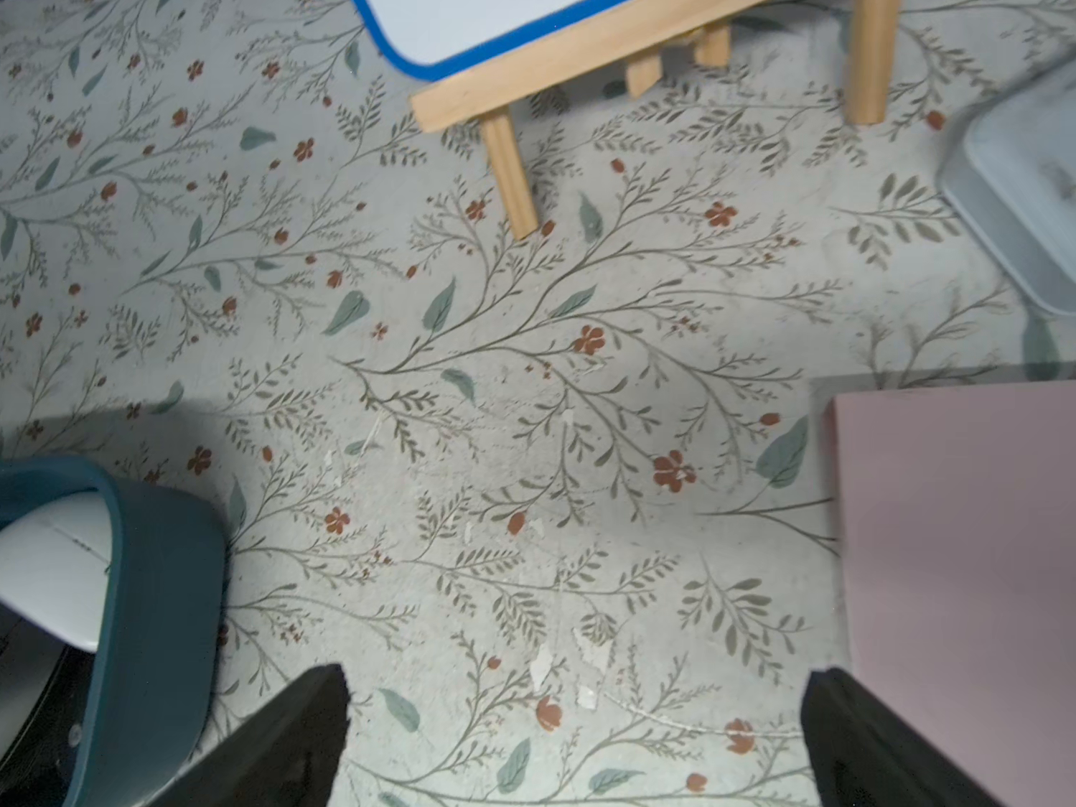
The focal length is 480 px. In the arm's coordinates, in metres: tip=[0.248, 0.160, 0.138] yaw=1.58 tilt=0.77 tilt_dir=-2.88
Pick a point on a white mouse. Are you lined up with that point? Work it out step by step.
White mouse: pixel (43, 565)
Where the gripper would land if lowered straight down: (650, 621)
Gap right in the picture ≈ -0.281 m
Gap up in the picture ≈ 0.021 m
Picture right, in the arm's axes = (cos(yaw), sin(yaw)) = (cos(1.58), sin(1.58)) = (-0.009, 1.000)
Picture up, in the arm's axes = (-sin(yaw), cos(yaw)) = (-1.000, -0.009)
Move = gap right × picture right + gap up × picture up = -0.281 × (-0.009, 1.000) + 0.021 × (-1.000, -0.009) = (-0.018, -0.281) m
New position = tip + move = (0.248, 0.160) + (-0.018, -0.281) = (0.230, -0.121) m
Length of the move = √((-0.018)² + (-0.281)²) = 0.282 m
Lined up (within 0.02 m)? 0.282 ≥ 0.02, so no
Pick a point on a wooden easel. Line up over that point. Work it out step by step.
Wooden easel: pixel (632, 29)
Where the gripper would land if lowered straight down: (650, 621)
Gap right in the picture ≈ 0.009 m, after correcting for the viewing angle (in raw pixels, the point is left of the landing spot)
Gap up in the picture ≈ 0.206 m
Picture right, in the arm's axes = (cos(yaw), sin(yaw)) = (cos(1.58), sin(1.58)) = (-0.009, 1.000)
Picture up, in the arm's axes = (-sin(yaw), cos(yaw)) = (-1.000, -0.009)
Move = gap right × picture right + gap up × picture up = 0.009 × (-0.009, 1.000) + 0.206 × (-1.000, -0.009) = (-0.206, 0.007) m
New position = tip + move = (0.248, 0.160) + (-0.206, 0.007) = (0.042, 0.167) m
Length of the move = √((-0.206)² + 0.007²) = 0.206 m
Lined up before moving (within 0.02 m)? 0.206 ≥ 0.02, so no
